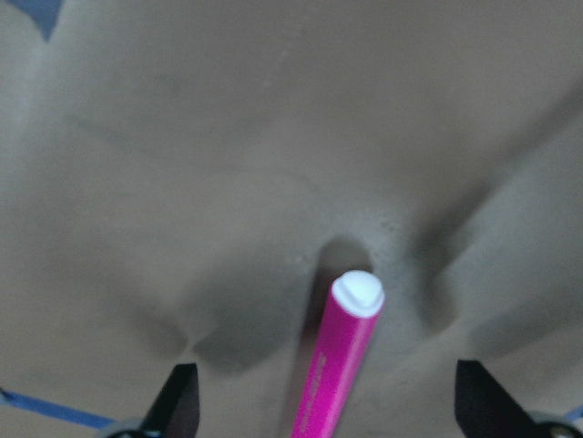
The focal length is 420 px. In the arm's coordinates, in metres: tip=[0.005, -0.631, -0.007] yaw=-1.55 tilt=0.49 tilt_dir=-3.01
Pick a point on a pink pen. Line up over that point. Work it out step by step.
Pink pen: at (357, 296)
Going straight down, the gripper lands at: (325, 375)
Error right in the picture ≈ 0.006 m
Error up in the picture ≈ 0.055 m
Picture right, in the arm's axes = (cos(yaw), sin(yaw)) = (cos(-1.55), sin(-1.55)) = (0.021, -1.000)
Picture up, in the arm's axes = (-sin(yaw), cos(yaw)) = (1.000, 0.021)
Move = error right × picture right + error up × picture up = 0.006 × (0.021, -1.000) + 0.055 × (1.000, 0.021) = (0.055, -0.005) m
Target = tip + move = (0.005, -0.631) + (0.055, -0.005) = (0.060, -0.636) m
Length of the move = √(0.055² + (-0.005)²) = 0.055 m
Already lined up (within 0.02 m)? 0.055 ≥ 0.02, so no
